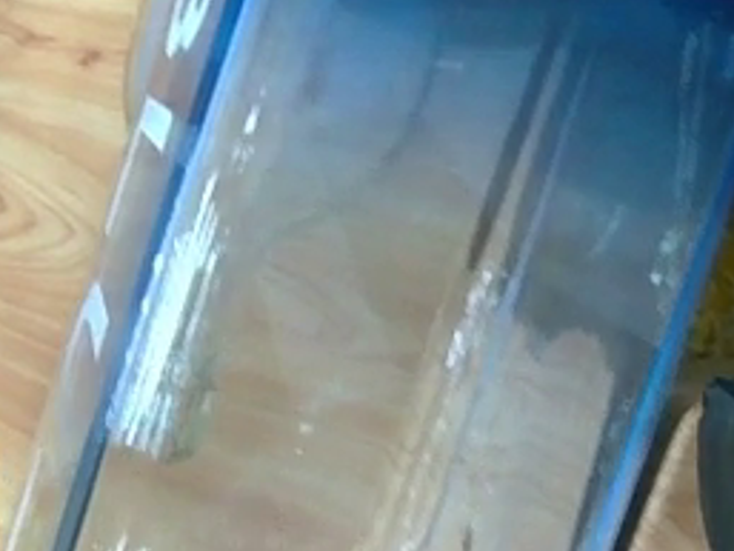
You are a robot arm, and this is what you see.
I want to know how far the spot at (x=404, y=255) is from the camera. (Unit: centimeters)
Somewhere near 13.0 cm.
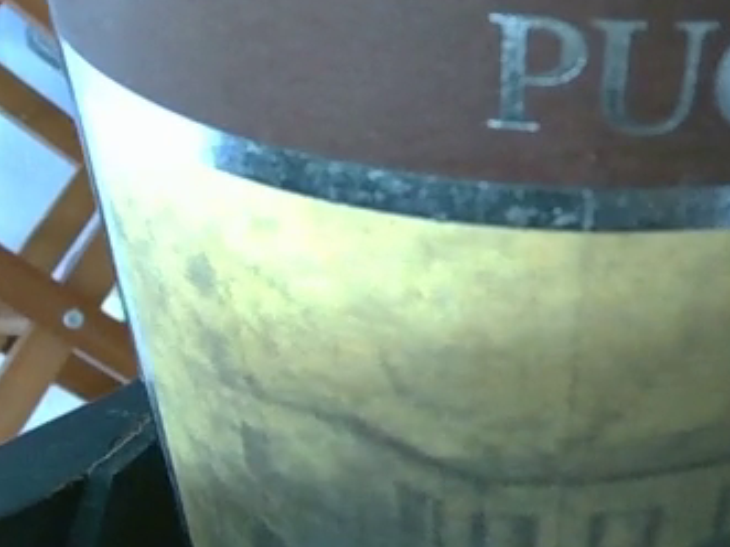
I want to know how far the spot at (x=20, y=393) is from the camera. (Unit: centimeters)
Somewhere near 42.4 cm.
